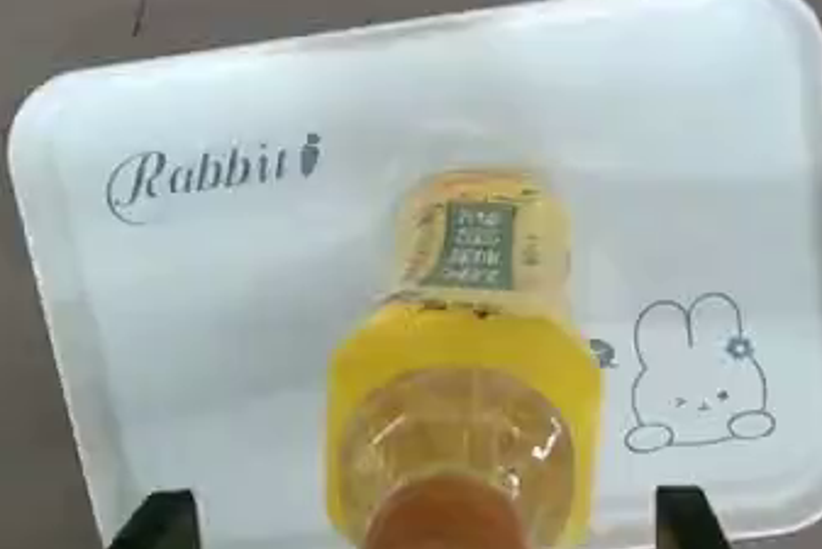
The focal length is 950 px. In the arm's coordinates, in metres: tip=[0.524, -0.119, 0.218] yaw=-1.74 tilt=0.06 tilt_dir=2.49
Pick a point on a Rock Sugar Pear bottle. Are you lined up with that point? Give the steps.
Rock Sugar Pear bottle: at (452, 420)
Going straight down, the gripper lands at: (436, 497)
Offset right in the image ~ 0.001 m
Offset up in the image ~ 0.003 m
Image right, in the arm's axes = (cos(yaw), sin(yaw)) = (cos(-1.74), sin(-1.74)) = (-0.168, -0.986)
Image up, in the arm's axes = (-sin(yaw), cos(yaw)) = (0.986, -0.168)
Move = offset right * image right + offset up * image up = 0.001 * (-0.168, -0.986) + 0.003 * (0.986, -0.168) = (0.003, -0.001) m
Goal = tip + move = (0.524, -0.119) + (0.003, -0.001) = (0.527, -0.120) m
Length of the move = sqrt(0.003**2 + (-0.001)**2) = 0.003 m
Lined up (within 0.02 m)? 0.003 < 0.02, so yes
